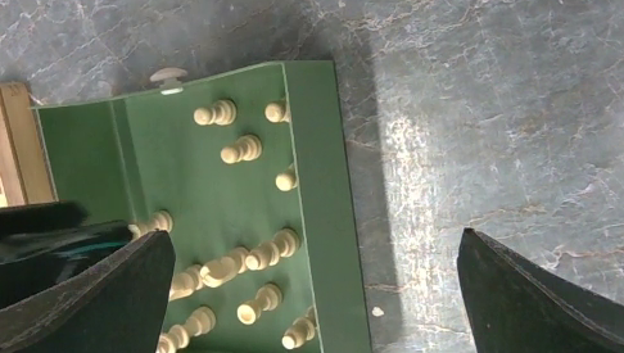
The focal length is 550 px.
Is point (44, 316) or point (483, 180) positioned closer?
point (44, 316)

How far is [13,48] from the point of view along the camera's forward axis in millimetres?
439

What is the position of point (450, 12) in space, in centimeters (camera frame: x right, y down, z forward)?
(7.0, -8.3, 27.8)

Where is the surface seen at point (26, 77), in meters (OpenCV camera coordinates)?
(-0.225, -0.078, 0.439)

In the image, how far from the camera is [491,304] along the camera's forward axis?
0.12 m

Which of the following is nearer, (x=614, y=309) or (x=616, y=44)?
(x=614, y=309)

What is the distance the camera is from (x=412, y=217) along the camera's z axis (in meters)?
0.31

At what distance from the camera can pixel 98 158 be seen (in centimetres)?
38.7

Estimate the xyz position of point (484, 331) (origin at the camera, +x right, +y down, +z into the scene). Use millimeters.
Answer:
(40, 36, 126)

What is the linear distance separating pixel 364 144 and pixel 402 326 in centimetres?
11.1

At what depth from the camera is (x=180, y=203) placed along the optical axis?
38.8 centimetres

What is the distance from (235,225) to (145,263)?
0.799ft

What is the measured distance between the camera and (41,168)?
0.45m

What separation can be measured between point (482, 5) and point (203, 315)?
0.27 m

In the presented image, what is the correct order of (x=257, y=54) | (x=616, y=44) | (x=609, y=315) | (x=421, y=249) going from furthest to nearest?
(x=257, y=54), (x=421, y=249), (x=616, y=44), (x=609, y=315)

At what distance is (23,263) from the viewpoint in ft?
0.79

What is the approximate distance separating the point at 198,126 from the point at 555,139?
218mm

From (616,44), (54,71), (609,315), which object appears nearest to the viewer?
(609,315)

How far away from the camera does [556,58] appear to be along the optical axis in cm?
25.9

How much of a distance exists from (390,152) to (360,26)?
7.1 centimetres

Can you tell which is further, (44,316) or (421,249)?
(421,249)

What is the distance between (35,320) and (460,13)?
0.25m

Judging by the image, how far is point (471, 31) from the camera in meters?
0.28
